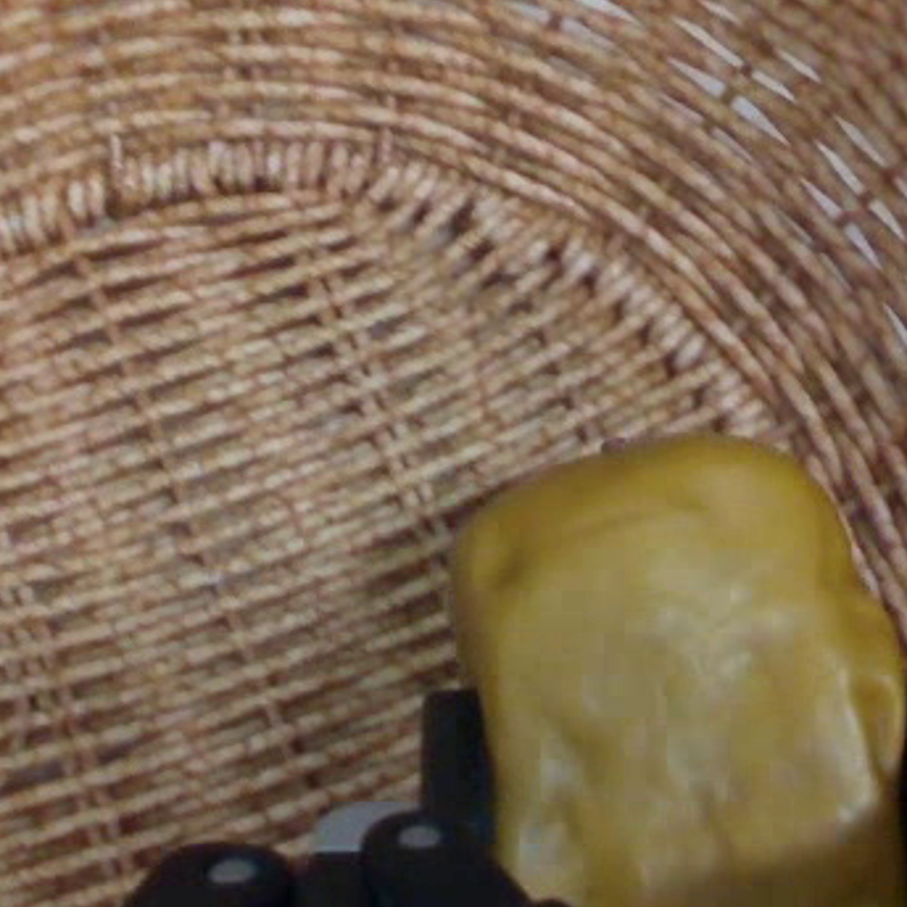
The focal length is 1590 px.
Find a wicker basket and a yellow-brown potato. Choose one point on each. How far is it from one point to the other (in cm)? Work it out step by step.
Wicker basket: pixel (72, 333), depth ~ 23.4 cm
Yellow-brown potato: pixel (681, 655), depth ~ 17.5 cm
Gap across the image ~ 9.1 cm
Depth gap = 23.4 - 17.5 = 5.9 cm
Distance = sqrt(gap across the image**2 + depth gap**2) = sqrt(9.1**2 + 5.9**2) = 10.8 cm
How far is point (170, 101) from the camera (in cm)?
23.4
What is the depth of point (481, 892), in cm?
13.6
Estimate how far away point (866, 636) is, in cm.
17.8
